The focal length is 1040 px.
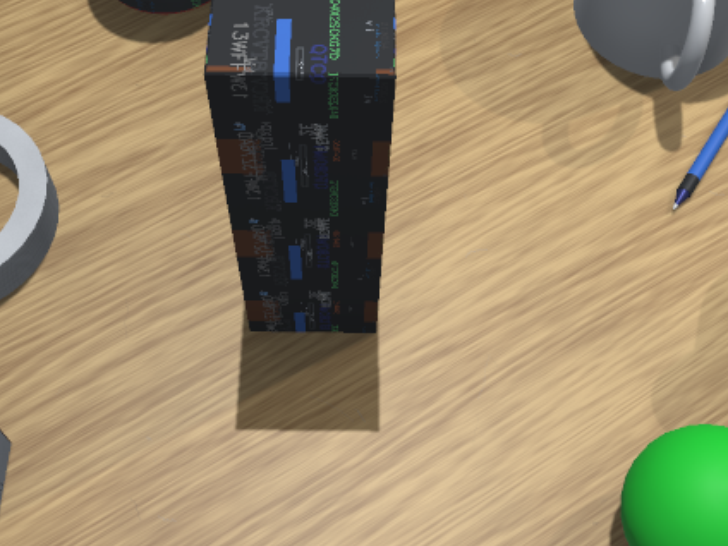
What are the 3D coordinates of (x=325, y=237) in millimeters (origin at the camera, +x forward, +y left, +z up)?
(396, 15, 13)

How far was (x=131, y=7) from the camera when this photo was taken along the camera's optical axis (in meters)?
0.554

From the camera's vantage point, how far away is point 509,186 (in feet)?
1.682

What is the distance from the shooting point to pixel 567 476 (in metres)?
0.447

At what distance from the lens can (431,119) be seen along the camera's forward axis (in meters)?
0.530

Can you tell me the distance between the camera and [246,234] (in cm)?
39.4

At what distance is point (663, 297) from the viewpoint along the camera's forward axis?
486 mm

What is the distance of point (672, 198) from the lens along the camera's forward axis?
51.2 cm

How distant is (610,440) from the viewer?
454 mm

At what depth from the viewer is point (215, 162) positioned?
51.6 centimetres
